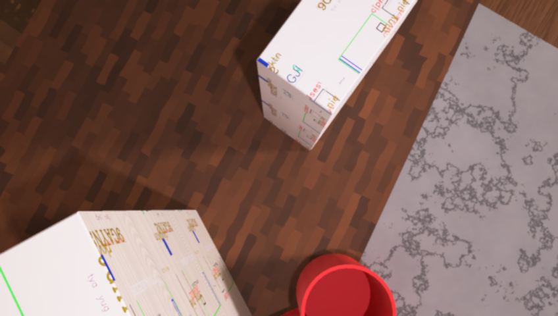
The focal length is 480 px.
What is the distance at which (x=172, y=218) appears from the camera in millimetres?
380

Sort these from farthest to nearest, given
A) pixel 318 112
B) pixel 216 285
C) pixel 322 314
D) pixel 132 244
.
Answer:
1. pixel 322 314
2. pixel 216 285
3. pixel 318 112
4. pixel 132 244

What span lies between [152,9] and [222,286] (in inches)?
12.53

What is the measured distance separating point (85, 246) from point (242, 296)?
1.060ft

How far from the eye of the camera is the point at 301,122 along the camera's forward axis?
41.4 cm

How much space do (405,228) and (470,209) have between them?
75 millimetres

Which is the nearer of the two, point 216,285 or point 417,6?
point 216,285

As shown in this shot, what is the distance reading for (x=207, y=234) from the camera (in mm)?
504

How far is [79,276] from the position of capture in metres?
0.205

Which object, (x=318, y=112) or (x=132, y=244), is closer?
(x=132, y=244)

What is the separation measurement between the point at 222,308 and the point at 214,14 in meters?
0.325

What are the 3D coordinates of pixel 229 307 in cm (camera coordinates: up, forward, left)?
(-13.1, 41.6, 4.3)

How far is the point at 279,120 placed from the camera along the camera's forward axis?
47.7 centimetres

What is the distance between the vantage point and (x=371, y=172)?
1.712 ft

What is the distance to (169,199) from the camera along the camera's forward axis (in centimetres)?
51.7

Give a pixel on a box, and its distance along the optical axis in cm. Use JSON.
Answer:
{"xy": [323, 60], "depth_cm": 32.2}

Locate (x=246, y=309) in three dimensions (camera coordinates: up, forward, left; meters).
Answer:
(-0.156, 0.492, 0.034)

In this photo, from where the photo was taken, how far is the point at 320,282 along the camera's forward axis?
1.657 ft
